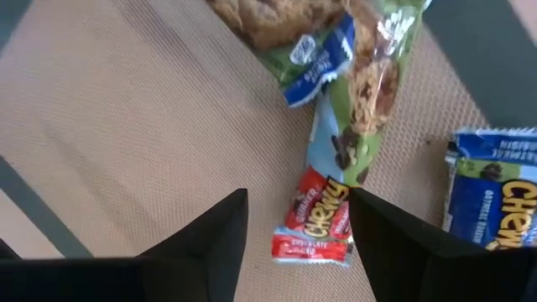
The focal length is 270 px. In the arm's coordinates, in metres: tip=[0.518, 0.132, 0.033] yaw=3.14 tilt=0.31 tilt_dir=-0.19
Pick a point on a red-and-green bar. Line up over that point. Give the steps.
Red-and-green bar: at (323, 222)
Going straight down, the gripper lands at: (306, 183)
Gap right in the picture ≈ 0.009 m
Gap up in the picture ≈ -0.018 m
Picture right, in the arm's axes = (cos(yaw), sin(yaw)) = (cos(3.14), sin(3.14)) = (-1.000, 0.002)
Picture up, in the arm's axes = (-sin(yaw), cos(yaw)) = (-0.002, -1.000)
Move = gap right × picture right + gap up × picture up = 0.009 × (-1.000, 0.002) + (-0.018) × (-0.002, -1.000) = (-0.009, 0.018) m
Goal = tip + move = (0.518, 0.132) + (-0.009, 0.018) = (0.509, 0.150) m
Distance to move = √((-0.009)² + 0.018²) = 0.02012 m
Lined up before moving (within 0.02 m)? 0.02012 ≥ 0.02, so no
